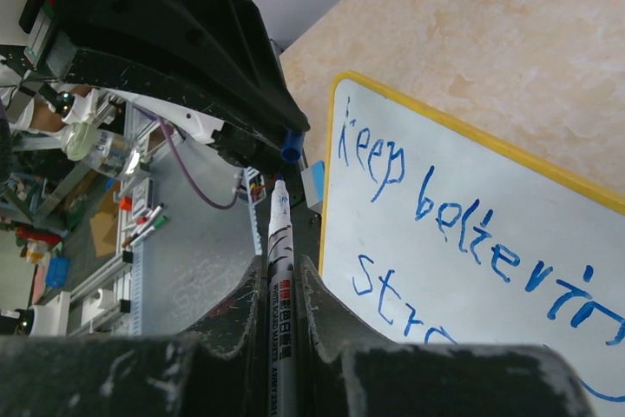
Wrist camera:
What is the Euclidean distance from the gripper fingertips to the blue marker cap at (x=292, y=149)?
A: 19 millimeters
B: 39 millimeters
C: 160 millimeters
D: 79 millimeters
D

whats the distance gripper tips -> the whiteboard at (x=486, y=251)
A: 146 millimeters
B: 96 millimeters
A

